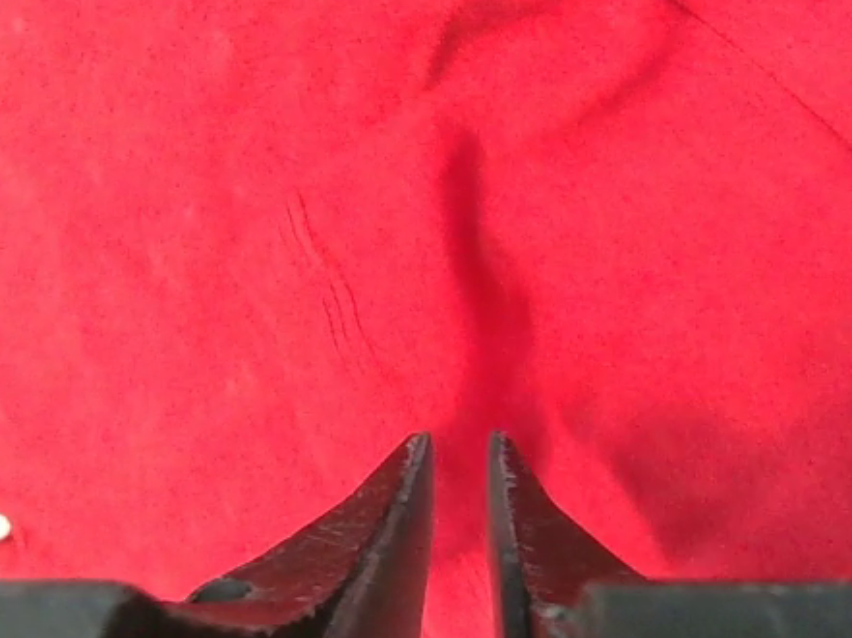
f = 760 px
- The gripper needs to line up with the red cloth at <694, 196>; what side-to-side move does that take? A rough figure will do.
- right: 5 centimeters
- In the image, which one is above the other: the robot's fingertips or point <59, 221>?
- point <59, 221>
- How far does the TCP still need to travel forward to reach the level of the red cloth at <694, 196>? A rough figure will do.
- 4 centimeters
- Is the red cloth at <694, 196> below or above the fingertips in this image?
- above
